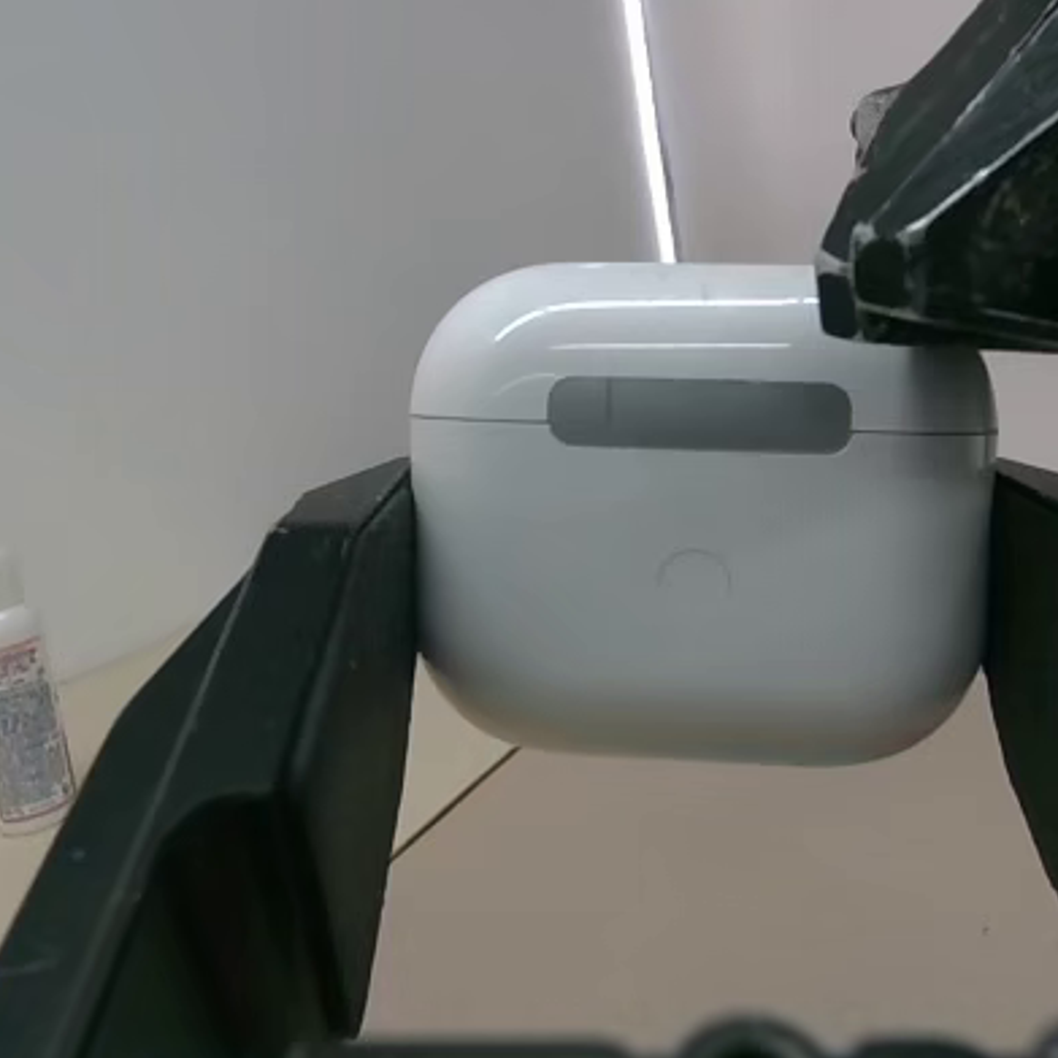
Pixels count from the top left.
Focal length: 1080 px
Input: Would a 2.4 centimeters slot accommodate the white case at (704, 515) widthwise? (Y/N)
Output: N
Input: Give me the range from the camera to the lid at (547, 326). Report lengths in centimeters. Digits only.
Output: 8.8
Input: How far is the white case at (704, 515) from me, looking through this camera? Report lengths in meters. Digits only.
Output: 0.087
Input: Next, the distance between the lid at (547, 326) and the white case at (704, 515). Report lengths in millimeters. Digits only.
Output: 20
